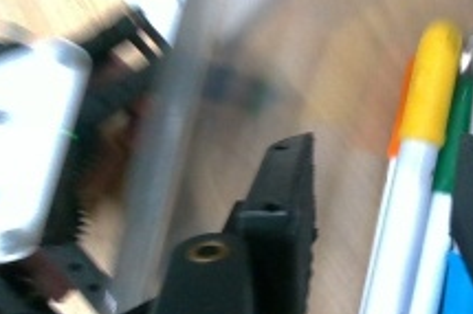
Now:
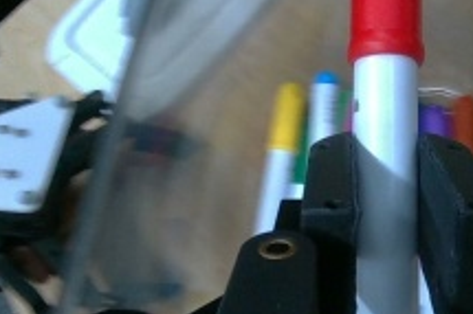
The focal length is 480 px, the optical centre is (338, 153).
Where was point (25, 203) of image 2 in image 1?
[10, 251]
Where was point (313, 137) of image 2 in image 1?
out of view
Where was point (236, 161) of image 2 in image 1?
[337, 128]
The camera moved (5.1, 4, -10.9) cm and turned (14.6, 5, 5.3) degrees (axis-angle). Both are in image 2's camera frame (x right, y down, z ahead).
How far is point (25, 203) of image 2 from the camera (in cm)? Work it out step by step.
Same point in image 1: (10, 251)
Lens distortion: small
With the camera's turn undone = (10, 251) rotated by (-14.6, -5, -5.3) degrees = (-77, 440)
Parallax in y = 440 − 203 = 237 px
Pixels from centre = 440 − 153 = 287 px
Depth = (focal length × move down − pixels from centre × move ahead) / parallax = (480 × 4 − 287 × (-10.9)) / 237 = (1920 − (-3128.3)) / 237 = 5048.3 / 237 = 21.3 cm
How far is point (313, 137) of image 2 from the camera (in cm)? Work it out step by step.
Same point in image 1: out of view, so can't triangulate
Depth by eye ≈ 28.1 cm
